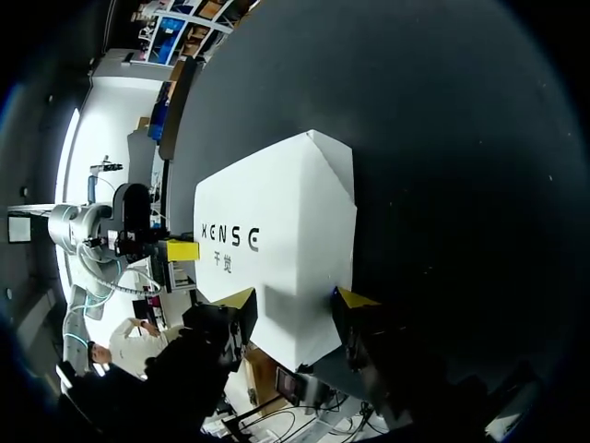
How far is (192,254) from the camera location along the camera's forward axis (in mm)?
205

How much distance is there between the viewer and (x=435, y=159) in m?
0.080

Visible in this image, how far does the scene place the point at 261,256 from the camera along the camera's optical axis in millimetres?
119

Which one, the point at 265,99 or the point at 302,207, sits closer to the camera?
the point at 302,207

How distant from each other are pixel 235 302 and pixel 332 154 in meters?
0.096

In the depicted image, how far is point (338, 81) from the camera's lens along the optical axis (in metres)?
0.121

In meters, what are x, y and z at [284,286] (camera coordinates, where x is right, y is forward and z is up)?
(-0.007, 0.103, -0.035)

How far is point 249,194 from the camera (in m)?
0.132

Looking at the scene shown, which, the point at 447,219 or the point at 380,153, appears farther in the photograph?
the point at 380,153

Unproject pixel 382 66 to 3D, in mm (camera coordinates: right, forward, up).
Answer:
(60, 94, 109)

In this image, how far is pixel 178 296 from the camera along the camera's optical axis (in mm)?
2668

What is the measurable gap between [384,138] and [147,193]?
0.318 metres

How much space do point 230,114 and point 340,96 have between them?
20.4cm

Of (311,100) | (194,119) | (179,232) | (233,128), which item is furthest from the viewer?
(179,232)

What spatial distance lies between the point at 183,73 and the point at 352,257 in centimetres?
243.0

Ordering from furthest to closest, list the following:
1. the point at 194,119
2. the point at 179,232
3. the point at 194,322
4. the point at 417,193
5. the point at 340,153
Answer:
1. the point at 179,232
2. the point at 194,119
3. the point at 340,153
4. the point at 417,193
5. the point at 194,322

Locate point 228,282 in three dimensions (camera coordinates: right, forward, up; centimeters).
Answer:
(-5.9, 15.4, -5.2)

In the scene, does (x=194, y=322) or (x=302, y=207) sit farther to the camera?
(x=302, y=207)

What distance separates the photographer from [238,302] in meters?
0.089

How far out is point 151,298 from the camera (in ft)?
7.378

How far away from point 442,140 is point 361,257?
0.084 metres

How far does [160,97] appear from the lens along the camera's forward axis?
208.5cm

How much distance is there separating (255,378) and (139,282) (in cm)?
275.8
